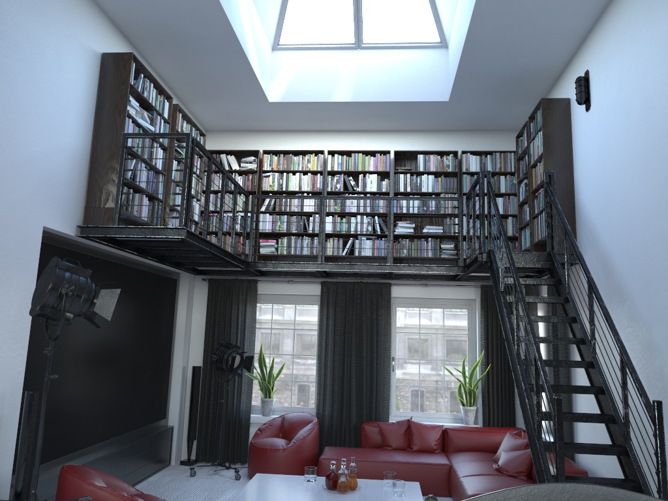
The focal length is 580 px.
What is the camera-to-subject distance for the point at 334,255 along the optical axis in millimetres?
7589

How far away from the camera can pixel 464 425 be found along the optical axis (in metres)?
7.29

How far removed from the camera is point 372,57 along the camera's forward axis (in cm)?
725

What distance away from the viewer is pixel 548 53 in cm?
582

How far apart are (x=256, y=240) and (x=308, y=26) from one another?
2.85m

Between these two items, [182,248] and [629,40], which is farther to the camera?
[182,248]

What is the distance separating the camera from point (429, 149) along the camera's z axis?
8.05 metres

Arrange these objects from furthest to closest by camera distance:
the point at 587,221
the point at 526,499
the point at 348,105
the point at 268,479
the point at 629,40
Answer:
the point at 348,105 > the point at 268,479 > the point at 587,221 > the point at 629,40 > the point at 526,499

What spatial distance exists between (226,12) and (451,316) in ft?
15.6

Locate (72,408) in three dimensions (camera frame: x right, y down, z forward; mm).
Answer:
(-2312, 1595, 5102)

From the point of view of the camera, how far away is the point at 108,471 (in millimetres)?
5643

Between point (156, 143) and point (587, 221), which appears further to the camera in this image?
point (156, 143)

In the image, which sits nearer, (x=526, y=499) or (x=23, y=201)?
(x=526, y=499)

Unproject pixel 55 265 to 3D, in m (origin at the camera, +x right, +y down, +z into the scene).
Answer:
(-1.69, 0.23, 3.52)

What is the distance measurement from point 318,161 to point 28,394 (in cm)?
478

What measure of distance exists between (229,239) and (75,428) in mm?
3212

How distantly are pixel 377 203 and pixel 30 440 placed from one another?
4.92 m

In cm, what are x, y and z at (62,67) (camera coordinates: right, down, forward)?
(-219, -129, 467)

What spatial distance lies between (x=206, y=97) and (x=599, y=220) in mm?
4715

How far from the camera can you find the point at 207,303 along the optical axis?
7.85 metres

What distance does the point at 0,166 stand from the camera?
393cm

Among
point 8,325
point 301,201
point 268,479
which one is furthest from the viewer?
point 301,201

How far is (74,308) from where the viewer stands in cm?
353
